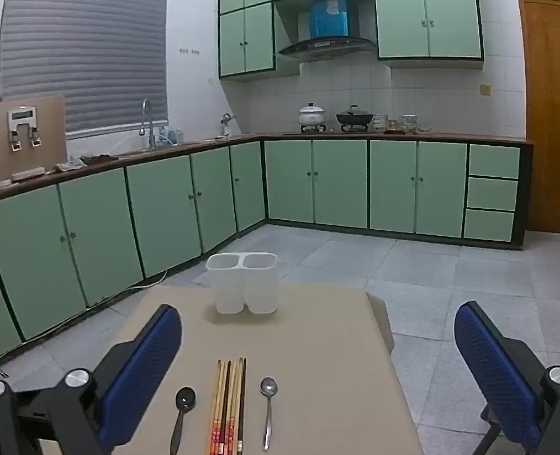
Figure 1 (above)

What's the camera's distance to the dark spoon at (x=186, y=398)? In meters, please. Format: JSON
{"estimate_m": 0.50}
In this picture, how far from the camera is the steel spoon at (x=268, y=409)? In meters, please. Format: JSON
{"estimate_m": 0.48}
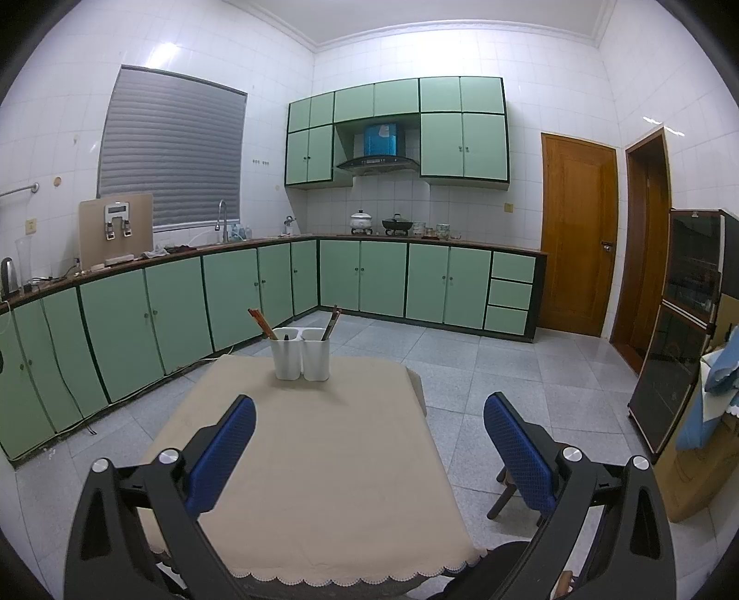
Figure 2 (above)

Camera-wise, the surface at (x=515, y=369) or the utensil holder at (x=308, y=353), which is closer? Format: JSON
{"estimate": "utensil holder at (x=308, y=353)"}
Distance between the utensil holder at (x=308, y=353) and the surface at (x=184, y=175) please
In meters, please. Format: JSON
{"estimate_m": 2.12}
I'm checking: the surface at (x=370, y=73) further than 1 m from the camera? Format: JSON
{"estimate": true}
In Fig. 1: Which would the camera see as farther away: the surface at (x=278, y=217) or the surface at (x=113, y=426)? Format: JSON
{"estimate": "surface at (x=278, y=217)"}
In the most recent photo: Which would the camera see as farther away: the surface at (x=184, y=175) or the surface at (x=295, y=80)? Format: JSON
{"estimate": "surface at (x=295, y=80)"}
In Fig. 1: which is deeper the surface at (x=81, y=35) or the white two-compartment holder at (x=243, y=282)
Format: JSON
{"estimate": "surface at (x=81, y=35)"}
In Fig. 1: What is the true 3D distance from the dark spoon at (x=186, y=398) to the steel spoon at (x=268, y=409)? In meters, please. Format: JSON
{"estimate_m": 0.14}
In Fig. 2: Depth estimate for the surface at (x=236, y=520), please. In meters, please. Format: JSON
{"estimate_m": 0.30}
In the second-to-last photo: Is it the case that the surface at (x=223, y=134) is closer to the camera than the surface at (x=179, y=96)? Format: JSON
{"estimate": false}
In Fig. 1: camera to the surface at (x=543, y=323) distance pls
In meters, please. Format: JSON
{"estimate_m": 1.22}
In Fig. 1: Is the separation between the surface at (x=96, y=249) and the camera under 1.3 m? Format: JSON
{"estimate": false}
